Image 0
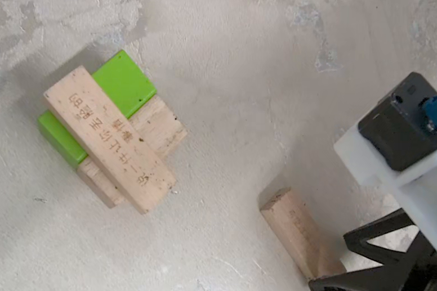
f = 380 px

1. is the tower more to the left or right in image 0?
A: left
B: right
A
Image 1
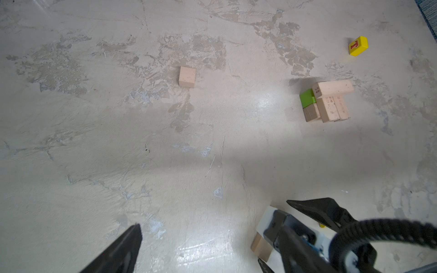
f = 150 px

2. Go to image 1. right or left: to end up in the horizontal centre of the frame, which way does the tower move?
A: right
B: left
B
